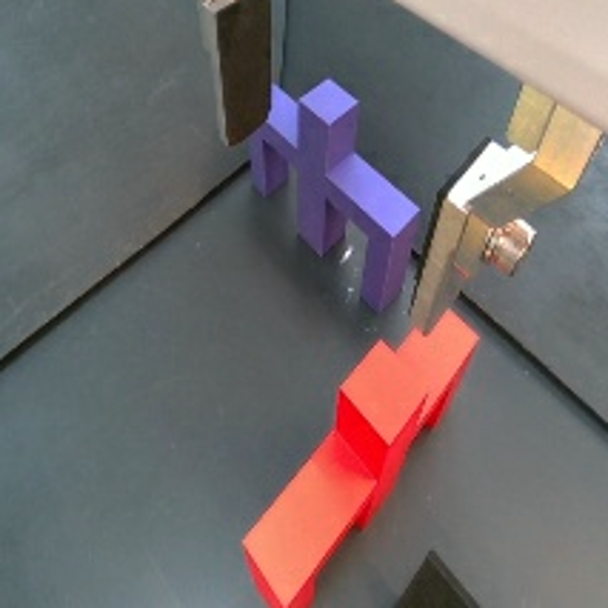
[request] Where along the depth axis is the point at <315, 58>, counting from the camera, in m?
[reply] 0.424 m
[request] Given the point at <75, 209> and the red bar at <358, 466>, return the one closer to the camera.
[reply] the red bar at <358, 466>
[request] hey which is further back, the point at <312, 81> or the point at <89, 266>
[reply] the point at <312, 81>
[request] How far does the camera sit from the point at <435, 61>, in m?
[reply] 0.363 m
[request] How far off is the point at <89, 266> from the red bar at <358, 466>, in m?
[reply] 0.243 m
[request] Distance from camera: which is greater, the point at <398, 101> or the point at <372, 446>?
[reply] the point at <398, 101>
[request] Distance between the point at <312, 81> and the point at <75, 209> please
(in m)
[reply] 0.231 m
